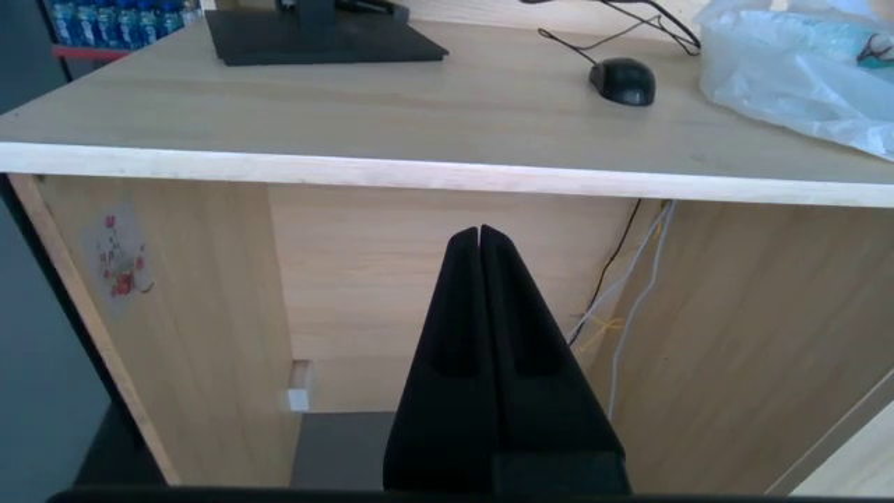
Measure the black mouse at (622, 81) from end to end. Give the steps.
Physical span ≈ 5.7 cm
Opposite edges: (591, 81), (654, 81)
Apparent span = 654 − 591 = 63 px
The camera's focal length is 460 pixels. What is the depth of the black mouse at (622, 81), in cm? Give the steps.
Distance from the camera = focal length × physical span ÷ apparent span = 460 × 5.7 ÷ 63 = 41.6 cm
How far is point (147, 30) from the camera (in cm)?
94.9
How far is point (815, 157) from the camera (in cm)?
35.5
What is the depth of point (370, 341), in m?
0.993
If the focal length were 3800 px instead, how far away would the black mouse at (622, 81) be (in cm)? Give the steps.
Distance from the camera = focal length × physical span ÷ apparent span = 3800 × 5.7 ÷ 63 = 343.8 cm
